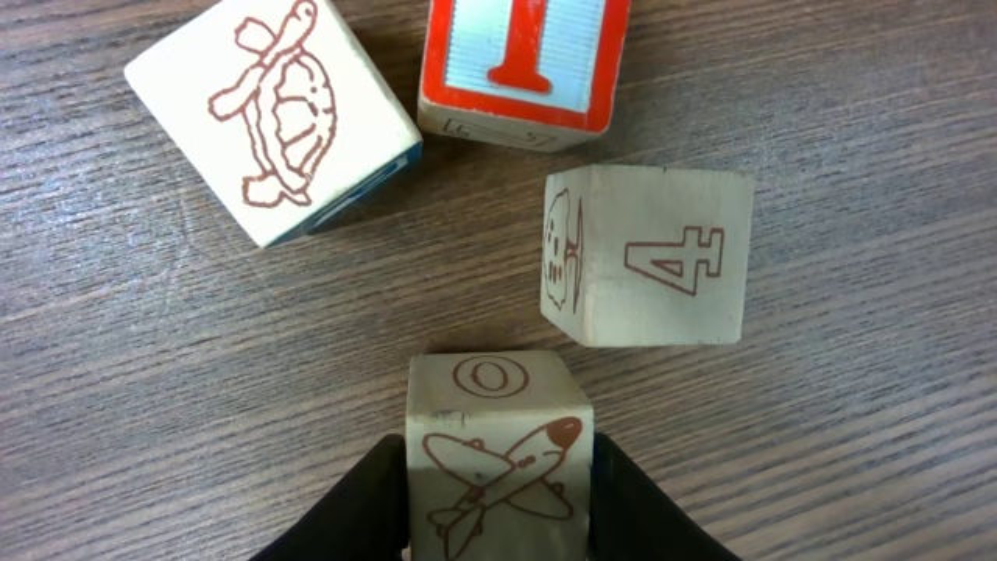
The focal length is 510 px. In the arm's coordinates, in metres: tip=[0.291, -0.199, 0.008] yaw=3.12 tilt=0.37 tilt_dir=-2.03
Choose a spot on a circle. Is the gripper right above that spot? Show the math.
Circle: at (489, 376)
Where the gripper would land: (495, 460)
Gap right in the image ~ -0.001 m
Gap up in the image ~ 0.016 m
Image right, in the arm's axes = (cos(yaw), sin(yaw)) = (cos(3.12), sin(3.12)) = (-1.000, 0.022)
Image up, in the arm's axes = (-sin(yaw), cos(yaw)) = (-0.022, -1.000)
Move = gap right * image right + gap up * image up = -0.001 * (-1.000, 0.022) + 0.016 * (-0.022, -1.000) = (0.001, -0.016) m
New position = tip + move = (0.291, -0.199) + (0.001, -0.016) = (0.292, -0.215) m
Distance to move = sqrt(0.001**2 + (-0.016)**2) = 0.016 m
Lined up (within 0.02 m)? 0.016 < 0.02, so yes
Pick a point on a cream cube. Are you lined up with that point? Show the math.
Cream cube: at (645, 225)
Where the gripper would land: (495, 460)
Gap right in the image ~ 0.023 m
Gap up in the image ~ 0.044 m
Image right, in the arm's axes = (cos(yaw), sin(yaw)) = (cos(3.12), sin(3.12)) = (-1.000, 0.022)
Image up, in the arm's axes = (-sin(yaw), cos(yaw)) = (-0.022, -1.000)
Move = gap right * image right + gap up * image up = 0.023 * (-1.000, 0.022) + 0.044 * (-0.022, -1.000) = (-0.024, -0.043) m
New position = tip + move = (0.291, -0.199) + (-0.024, -0.043) = (0.267, -0.242) m
Distance to move = sqrt((-0.024)**2 + (-0.043)**2) = 0.049 m
Lined up (within 0.02 m)? 0.049 >= 0.02, so no
